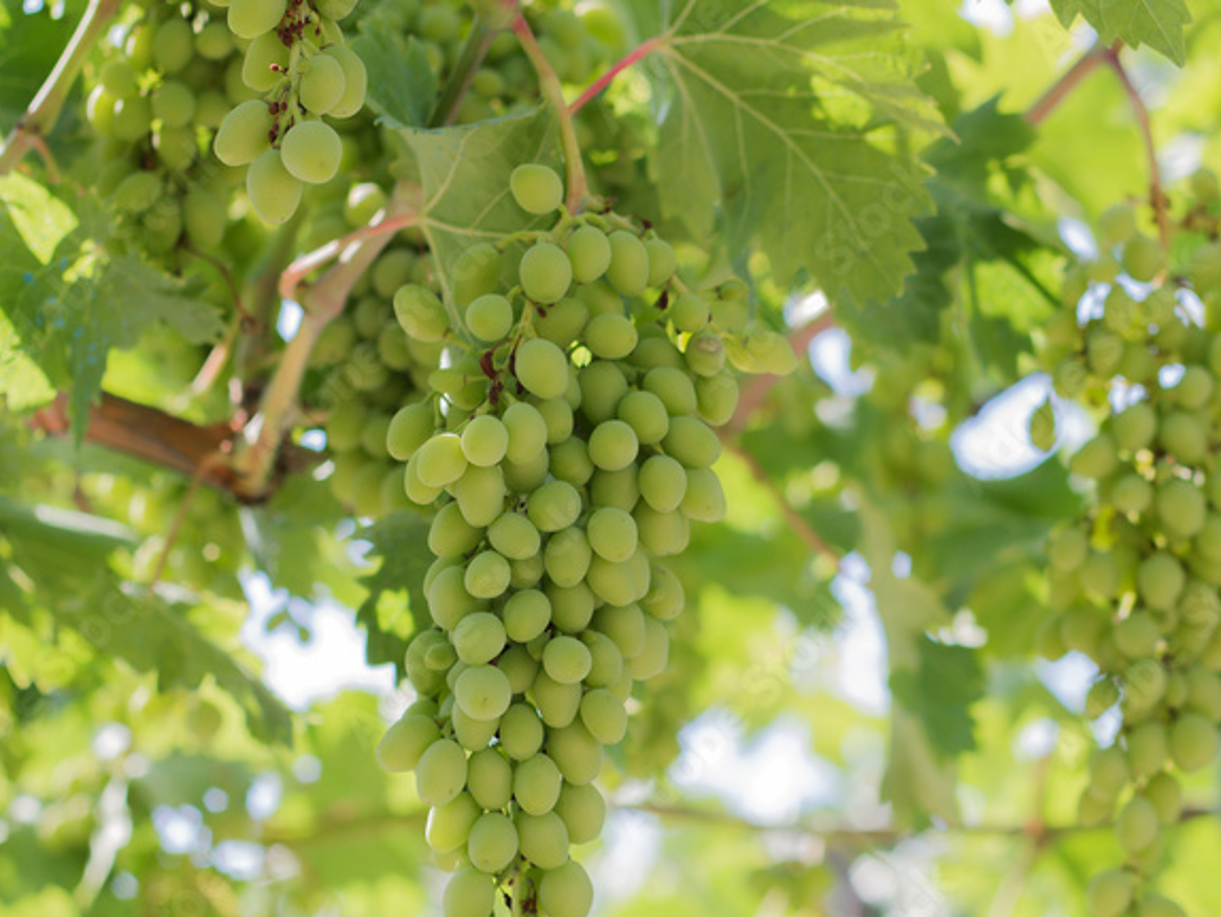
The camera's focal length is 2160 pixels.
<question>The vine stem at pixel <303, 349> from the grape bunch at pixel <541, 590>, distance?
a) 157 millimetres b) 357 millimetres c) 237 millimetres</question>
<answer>a</answer>
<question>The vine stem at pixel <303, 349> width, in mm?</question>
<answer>8 millimetres</answer>
